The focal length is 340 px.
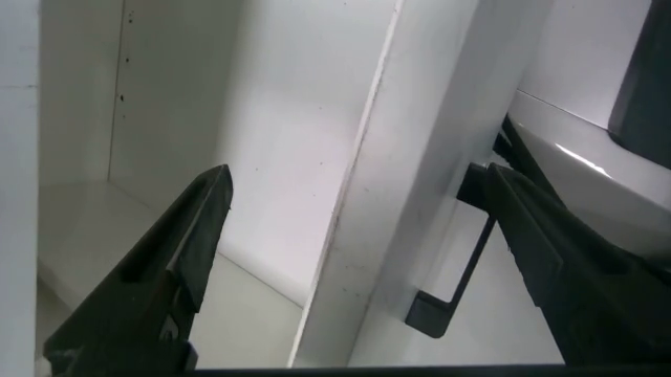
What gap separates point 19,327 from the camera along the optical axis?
201 mm

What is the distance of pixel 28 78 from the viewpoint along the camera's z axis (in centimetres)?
16.3

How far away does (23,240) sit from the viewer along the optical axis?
186 mm

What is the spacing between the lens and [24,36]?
15.7 centimetres

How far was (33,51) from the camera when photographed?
0.161 metres

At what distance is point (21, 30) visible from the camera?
155 millimetres
